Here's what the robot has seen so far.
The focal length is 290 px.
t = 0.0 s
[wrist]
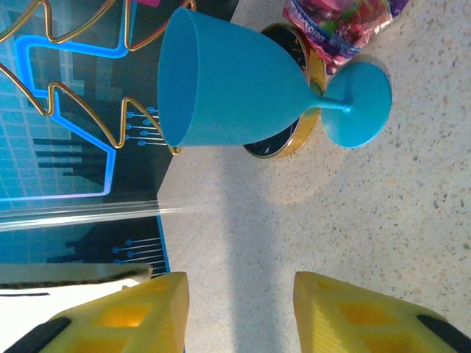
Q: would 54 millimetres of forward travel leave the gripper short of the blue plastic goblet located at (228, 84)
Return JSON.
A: {"estimate": true}
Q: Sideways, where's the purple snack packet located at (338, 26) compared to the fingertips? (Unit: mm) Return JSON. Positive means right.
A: {"right_mm": 86}
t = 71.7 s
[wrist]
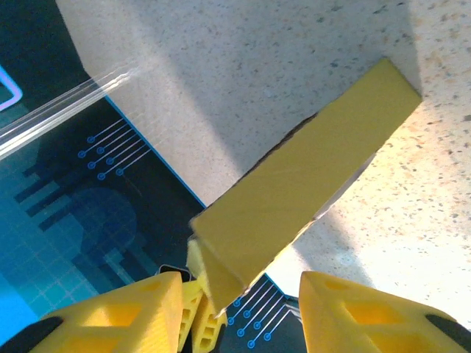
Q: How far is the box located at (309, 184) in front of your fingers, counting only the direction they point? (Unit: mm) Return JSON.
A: {"estimate_mm": 36}
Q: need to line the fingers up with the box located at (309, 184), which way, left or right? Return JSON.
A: {"estimate": "right"}
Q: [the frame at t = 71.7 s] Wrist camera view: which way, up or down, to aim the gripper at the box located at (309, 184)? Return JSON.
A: {"estimate": "up"}
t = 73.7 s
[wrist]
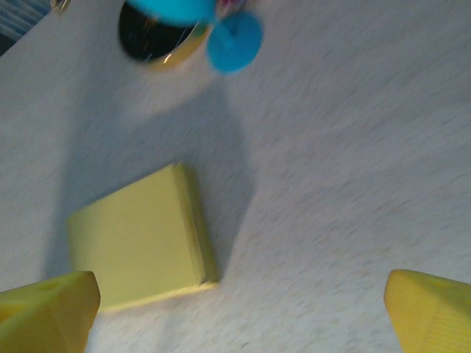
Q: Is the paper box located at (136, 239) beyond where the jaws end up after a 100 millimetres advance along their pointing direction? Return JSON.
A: {"estimate": true}
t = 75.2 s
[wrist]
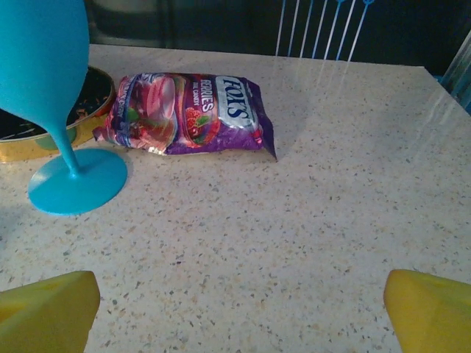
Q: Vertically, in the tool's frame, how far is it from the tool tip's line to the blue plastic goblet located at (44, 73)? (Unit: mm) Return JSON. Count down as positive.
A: {"down_mm": -56}
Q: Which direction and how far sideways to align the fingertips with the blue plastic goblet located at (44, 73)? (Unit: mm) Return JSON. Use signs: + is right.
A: {"right_mm": -103}
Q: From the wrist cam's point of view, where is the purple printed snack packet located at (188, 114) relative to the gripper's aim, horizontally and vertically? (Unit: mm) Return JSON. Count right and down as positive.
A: {"right_mm": -47, "down_mm": -8}
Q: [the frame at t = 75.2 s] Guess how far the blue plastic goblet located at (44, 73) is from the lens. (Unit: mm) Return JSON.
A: {"estimate_mm": 150}
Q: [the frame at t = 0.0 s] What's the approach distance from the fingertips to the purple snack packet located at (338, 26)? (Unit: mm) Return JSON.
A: {"estimate_mm": 213}
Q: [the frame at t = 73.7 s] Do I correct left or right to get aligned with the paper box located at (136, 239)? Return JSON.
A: {"estimate": "left"}
